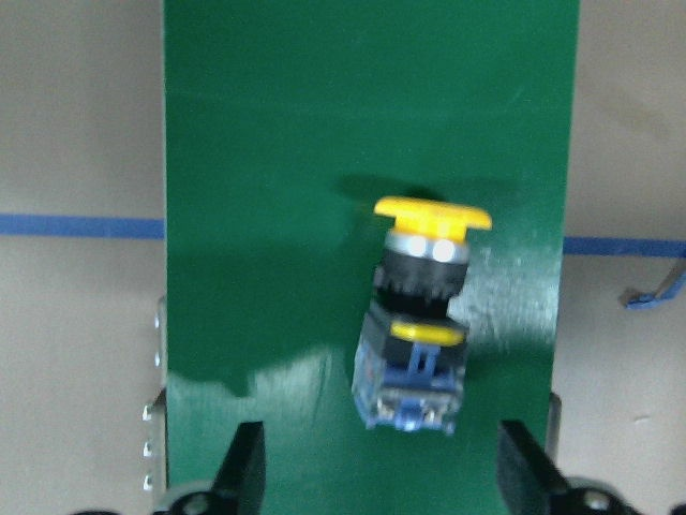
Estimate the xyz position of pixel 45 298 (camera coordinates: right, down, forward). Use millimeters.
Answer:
(-145, 20, 238)

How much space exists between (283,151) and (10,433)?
0.663ft

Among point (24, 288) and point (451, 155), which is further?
point (24, 288)

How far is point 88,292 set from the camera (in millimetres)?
240

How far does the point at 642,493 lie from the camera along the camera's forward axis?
0.990 feet

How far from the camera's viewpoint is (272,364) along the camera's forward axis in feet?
0.60

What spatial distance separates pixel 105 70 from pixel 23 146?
2.04 inches

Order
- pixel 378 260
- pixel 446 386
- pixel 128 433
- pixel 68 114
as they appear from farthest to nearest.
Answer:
1. pixel 128 433
2. pixel 68 114
3. pixel 378 260
4. pixel 446 386

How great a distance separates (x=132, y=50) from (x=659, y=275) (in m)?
0.30

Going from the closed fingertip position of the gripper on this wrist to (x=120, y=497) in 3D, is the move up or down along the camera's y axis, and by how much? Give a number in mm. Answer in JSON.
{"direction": "down", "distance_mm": 65}

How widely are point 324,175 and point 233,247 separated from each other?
0.04 m

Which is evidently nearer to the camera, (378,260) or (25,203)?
(378,260)

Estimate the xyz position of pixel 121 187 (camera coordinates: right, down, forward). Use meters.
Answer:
(-0.108, -0.033, 0.236)

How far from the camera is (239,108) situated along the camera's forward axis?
0.17 m

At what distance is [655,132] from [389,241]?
194 millimetres

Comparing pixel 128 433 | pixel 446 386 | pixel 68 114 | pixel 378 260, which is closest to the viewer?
pixel 446 386

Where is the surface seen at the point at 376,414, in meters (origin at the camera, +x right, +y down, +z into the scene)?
(0.010, 0.054, 0.170)

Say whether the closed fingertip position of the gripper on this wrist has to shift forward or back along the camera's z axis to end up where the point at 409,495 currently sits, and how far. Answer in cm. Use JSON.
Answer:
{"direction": "forward", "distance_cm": 3.9}

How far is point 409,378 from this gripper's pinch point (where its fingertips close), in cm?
2.1

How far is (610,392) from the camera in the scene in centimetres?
29.0

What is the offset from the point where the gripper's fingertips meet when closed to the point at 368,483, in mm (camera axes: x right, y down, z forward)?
(-4, 31, 35)

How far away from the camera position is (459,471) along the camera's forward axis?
201mm

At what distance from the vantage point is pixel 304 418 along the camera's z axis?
188 mm

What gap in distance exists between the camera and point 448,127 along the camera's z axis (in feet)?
0.59

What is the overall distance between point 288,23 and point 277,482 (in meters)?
0.17

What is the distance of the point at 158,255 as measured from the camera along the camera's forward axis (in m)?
0.24
